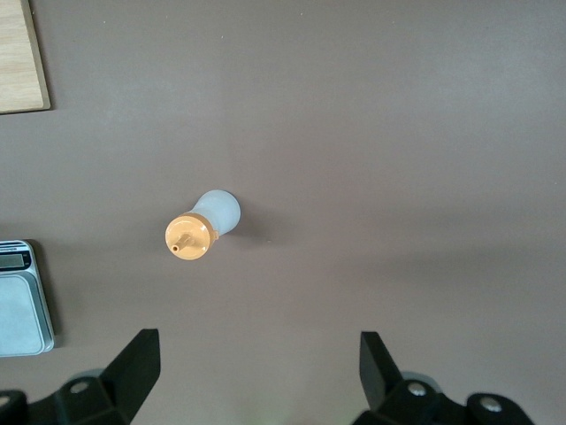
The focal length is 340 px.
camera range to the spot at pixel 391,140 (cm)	51
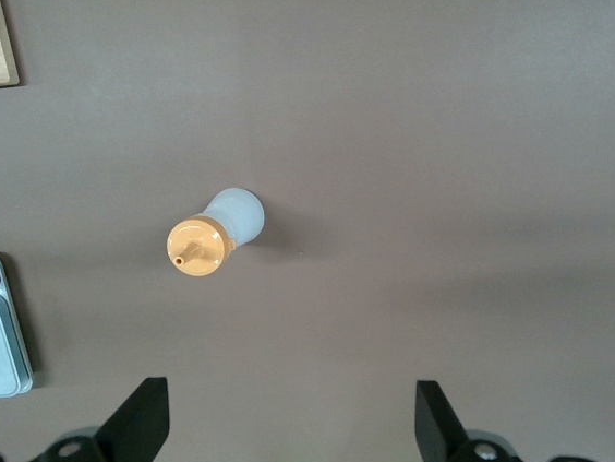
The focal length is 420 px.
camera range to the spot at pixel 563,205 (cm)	50
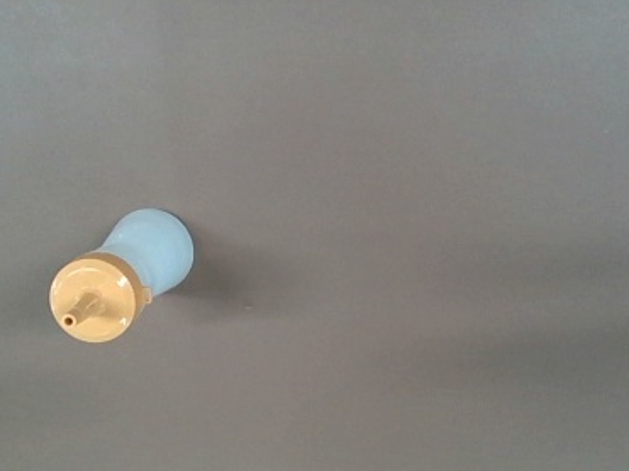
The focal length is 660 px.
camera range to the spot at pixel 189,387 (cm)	56
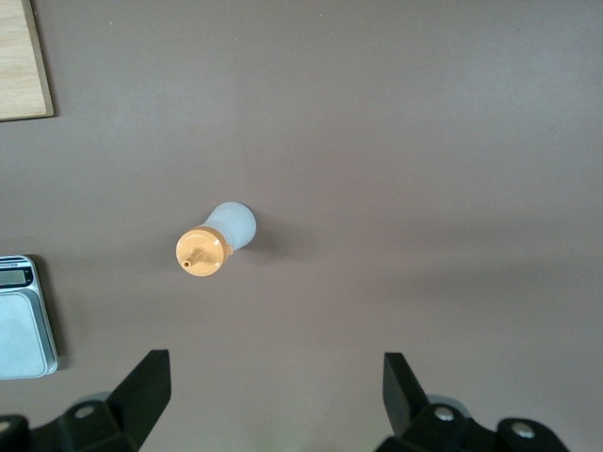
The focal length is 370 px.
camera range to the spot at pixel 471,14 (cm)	48
